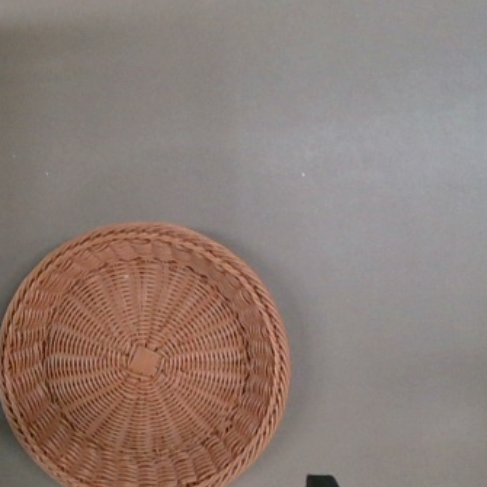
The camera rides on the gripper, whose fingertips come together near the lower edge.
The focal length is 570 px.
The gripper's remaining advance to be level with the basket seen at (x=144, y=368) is seventeen inches.
